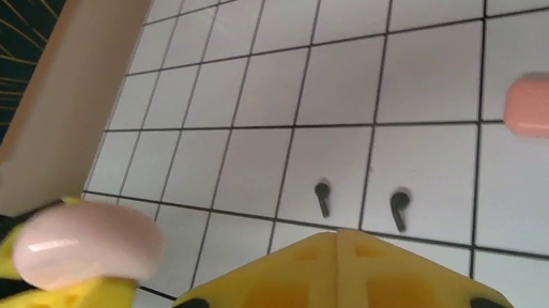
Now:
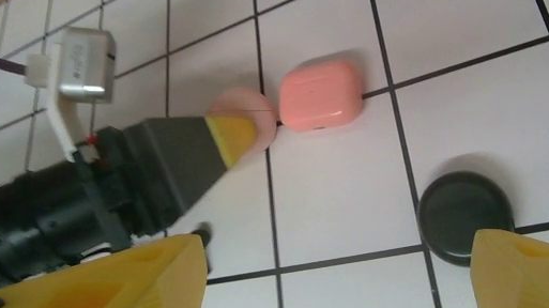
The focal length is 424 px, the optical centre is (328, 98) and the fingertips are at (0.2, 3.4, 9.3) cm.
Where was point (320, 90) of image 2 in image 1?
out of view
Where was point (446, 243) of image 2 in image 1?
out of view
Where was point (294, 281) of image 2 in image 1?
[489, 261]
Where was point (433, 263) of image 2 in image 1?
out of view
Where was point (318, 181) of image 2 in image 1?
[529, 182]
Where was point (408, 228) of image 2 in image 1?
out of view
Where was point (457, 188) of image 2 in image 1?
out of view
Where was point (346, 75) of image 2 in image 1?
out of view
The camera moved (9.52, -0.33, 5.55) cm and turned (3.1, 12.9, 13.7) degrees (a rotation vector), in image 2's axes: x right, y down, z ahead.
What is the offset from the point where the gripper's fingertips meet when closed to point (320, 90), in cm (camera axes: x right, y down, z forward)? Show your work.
In image 1: out of view, so can't triangulate
Estimated depth ≈ 27.8 cm
Right of the camera = (x − centre x) × depth ÷ focal length = (320 − 328) × 27.8 ÷ 424 = -0.5 cm
Down from the camera = (y − centre y) × depth ÷ focal length = (90 − 98) × 27.8 ÷ 424 = -0.5 cm
From the fingertips = (right, down, depth) − fingertips = (-0.5, -0.5, 27.8) − (0.2, 3.4, 9.3) = (-0.7, -3.9, 18.5) cm
Between the fingers? no
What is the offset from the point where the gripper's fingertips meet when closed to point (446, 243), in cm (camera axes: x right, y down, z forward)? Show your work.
In image 1: out of view, so can't triangulate
Estimated depth ≈ 22.0 cm
Right of the camera = (x − centre x) × depth ÷ focal length = (446 − 328) × 22.0 ÷ 424 = 6.1 cm
Down from the camera = (y − centre y) × depth ÷ focal length = (243 − 98) × 22.0 ÷ 424 = 7.5 cm
From the fingertips = (right, down, depth) − fingertips = (6.1, 7.5, 22.0) − (0.2, 3.4, 9.3) = (5.9, 4.1, 12.7) cm
Between the fingers? no
